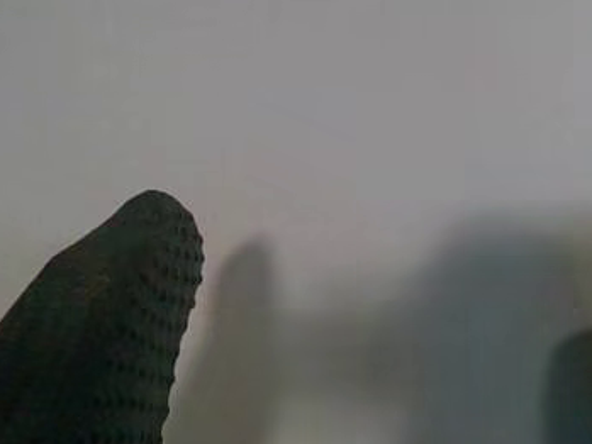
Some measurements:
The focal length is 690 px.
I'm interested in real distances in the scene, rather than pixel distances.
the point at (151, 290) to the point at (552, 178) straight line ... 8.2 centimeters
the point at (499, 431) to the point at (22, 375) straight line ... 7.2 centimeters
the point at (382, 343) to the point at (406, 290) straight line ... 1.1 centimeters
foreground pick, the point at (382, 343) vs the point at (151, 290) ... The point at (151, 290)
